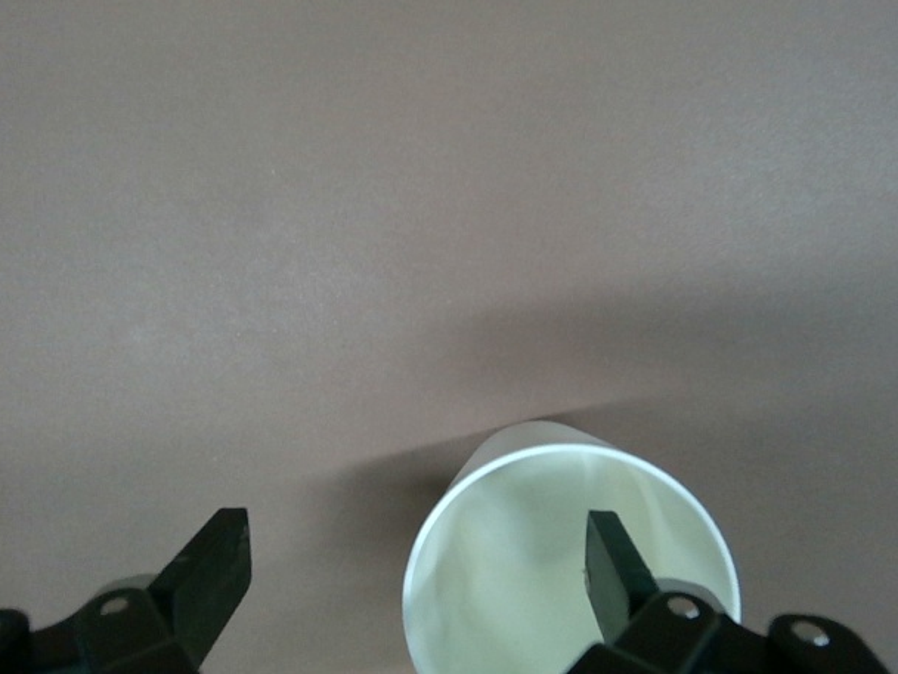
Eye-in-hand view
1. For the gripper to line up with the cup seen at column 497, row 603, what vertical move in the gripper frame is needed? Round it. Tell me briefly.
Looks like 3 centimeters down.
2. Determine if the end effector, advanced 0.9 centimeters along its pointing direction, would still be short of the cup seen at column 497, row 603.
yes
